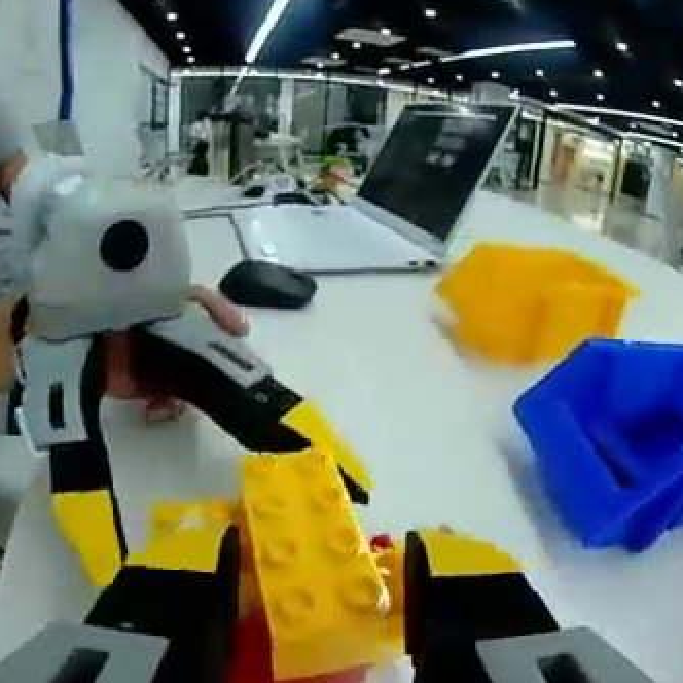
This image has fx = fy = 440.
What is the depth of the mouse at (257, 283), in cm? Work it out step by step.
Physical size ≈ 9.4 cm
Endpoints: (221, 283), (315, 283)
Apparent size = 315 − 221 = 94 px
Depth = focal length × physical size ÷ apparent size = 440 × 9.4 ÷ 94 = 44.0 cm
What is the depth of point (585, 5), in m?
2.604
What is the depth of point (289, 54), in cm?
523.9
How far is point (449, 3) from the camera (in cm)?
348.4
